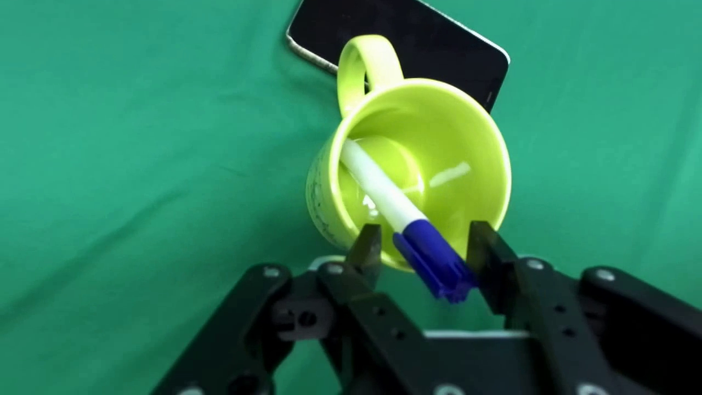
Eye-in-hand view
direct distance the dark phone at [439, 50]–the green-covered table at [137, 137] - 20.1 centimetres
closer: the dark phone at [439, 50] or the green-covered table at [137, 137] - The green-covered table
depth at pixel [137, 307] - 23.2 centimetres
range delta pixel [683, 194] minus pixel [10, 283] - 10.4 centimetres
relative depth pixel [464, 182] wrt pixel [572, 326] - 9.6 centimetres
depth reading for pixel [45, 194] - 22.5 centimetres
